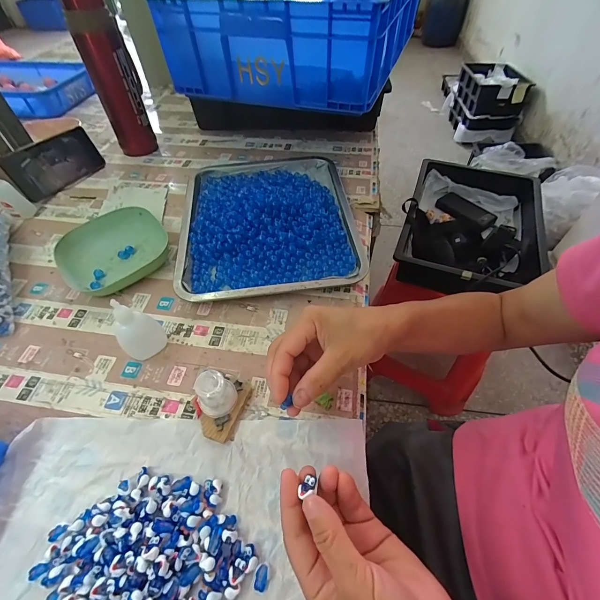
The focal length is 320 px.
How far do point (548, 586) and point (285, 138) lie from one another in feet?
2.554

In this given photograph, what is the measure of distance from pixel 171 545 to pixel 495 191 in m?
1.040

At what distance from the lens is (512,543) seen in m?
0.296

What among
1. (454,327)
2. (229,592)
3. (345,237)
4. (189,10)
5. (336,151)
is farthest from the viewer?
(336,151)

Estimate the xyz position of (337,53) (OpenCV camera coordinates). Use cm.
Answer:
(5.7, -37.5, 48.4)

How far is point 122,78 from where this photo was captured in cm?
57.6

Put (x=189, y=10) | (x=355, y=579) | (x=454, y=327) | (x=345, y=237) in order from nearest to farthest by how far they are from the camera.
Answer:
1. (x=355, y=579)
2. (x=454, y=327)
3. (x=345, y=237)
4. (x=189, y=10)

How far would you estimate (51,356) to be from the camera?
38.4 centimetres

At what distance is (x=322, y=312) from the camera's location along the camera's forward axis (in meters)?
0.288

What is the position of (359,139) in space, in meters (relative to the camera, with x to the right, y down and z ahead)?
(0.129, -0.346, 0.687)

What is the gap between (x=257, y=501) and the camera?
289mm

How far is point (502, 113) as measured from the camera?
175.5cm

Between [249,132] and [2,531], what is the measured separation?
744 mm

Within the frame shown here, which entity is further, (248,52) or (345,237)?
(248,52)

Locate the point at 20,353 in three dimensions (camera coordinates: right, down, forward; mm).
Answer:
(-339, 65, 386)

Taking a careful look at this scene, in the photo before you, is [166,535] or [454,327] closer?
[166,535]

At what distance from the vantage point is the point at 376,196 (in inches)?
21.47

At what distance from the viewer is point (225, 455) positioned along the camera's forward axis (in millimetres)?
310

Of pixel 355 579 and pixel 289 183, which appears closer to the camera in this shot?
pixel 355 579

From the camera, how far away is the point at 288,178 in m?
0.556

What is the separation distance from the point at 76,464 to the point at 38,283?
0.914 feet

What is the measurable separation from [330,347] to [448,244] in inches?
24.53

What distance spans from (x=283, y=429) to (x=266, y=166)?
456mm
